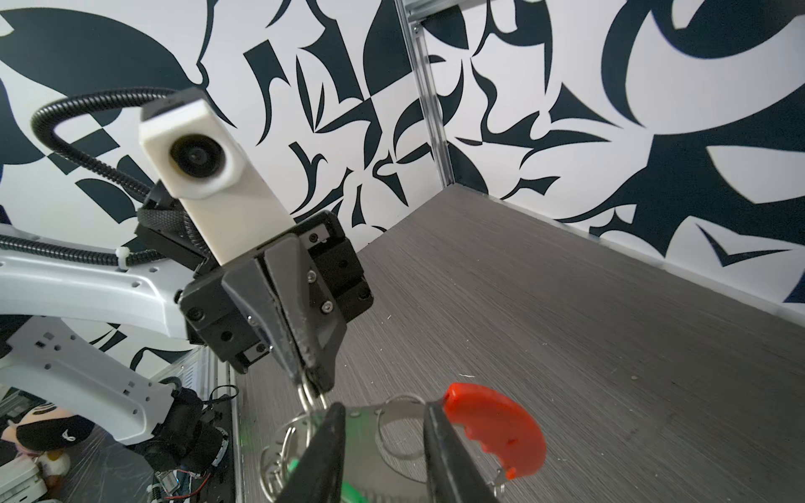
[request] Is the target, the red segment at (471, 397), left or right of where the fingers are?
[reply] Right.
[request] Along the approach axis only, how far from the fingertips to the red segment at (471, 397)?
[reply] 0.5 in.
